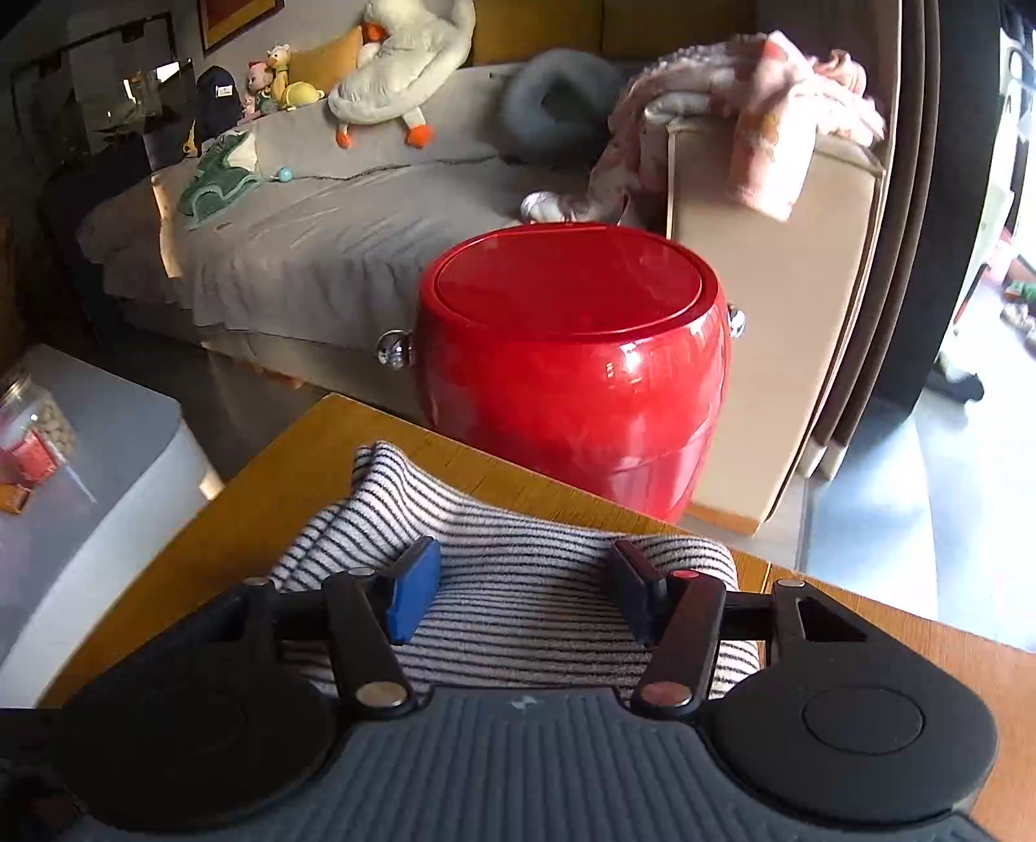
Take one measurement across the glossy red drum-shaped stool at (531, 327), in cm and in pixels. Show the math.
Real span ≈ 23.8 cm
Opposite edges: (420, 283), (723, 404)
Span in the image = √((723 - 420)² + (404 - 283)²) = 326 px
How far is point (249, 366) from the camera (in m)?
1.258
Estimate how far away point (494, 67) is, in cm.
94.4
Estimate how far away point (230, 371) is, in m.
1.261
